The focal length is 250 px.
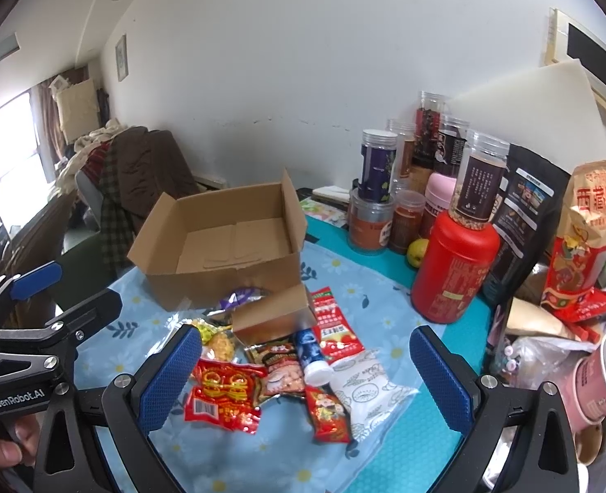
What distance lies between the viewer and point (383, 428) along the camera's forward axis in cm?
21.1

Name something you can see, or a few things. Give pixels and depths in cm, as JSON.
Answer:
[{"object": "blue tube", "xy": [311, 355], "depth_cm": 25.5}]

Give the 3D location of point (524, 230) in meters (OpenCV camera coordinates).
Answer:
(0.307, -0.025, 0.251)

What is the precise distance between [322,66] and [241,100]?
1.111ft

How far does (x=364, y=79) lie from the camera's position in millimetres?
476

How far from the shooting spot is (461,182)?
9.87 inches

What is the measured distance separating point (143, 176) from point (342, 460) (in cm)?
97.7

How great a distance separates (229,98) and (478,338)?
0.97 metres

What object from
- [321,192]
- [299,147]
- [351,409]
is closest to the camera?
[351,409]

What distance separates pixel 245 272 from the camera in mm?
330

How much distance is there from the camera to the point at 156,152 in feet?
2.68

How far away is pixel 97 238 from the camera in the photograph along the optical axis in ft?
2.66

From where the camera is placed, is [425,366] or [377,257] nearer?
[425,366]

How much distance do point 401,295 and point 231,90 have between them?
831mm

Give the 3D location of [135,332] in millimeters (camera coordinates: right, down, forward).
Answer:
(-265, 132, 317)

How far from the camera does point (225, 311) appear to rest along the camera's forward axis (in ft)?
1.04

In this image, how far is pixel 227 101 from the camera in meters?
0.78

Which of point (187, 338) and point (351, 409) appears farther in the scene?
point (351, 409)
